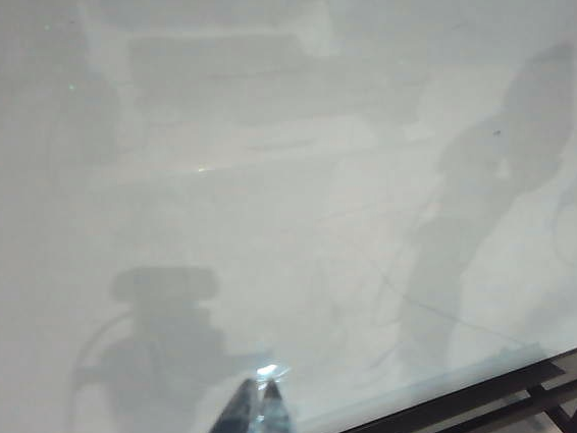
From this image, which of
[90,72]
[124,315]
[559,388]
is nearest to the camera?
[90,72]

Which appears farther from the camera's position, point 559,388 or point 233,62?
point 559,388

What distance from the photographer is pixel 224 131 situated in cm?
37.2

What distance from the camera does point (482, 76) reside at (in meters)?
0.42

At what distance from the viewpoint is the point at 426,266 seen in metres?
0.55

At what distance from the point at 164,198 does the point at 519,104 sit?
0.35m

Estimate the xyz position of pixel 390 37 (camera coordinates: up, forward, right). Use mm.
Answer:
(146, 373, 83)

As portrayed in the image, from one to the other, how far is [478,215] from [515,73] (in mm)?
166

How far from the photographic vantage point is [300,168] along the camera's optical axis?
414mm

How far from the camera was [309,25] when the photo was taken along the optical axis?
0.35m

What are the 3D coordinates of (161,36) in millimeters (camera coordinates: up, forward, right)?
(123, 320, -87)

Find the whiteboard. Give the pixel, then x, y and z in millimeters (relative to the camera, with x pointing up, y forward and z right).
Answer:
(276, 170), at (41, 408, -10)

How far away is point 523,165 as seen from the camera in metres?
0.51

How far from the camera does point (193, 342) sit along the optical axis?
490 millimetres

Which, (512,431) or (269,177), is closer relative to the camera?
(269,177)

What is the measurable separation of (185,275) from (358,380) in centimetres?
32.8

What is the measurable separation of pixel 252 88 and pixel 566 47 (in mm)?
313

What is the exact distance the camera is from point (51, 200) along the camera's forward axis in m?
0.36
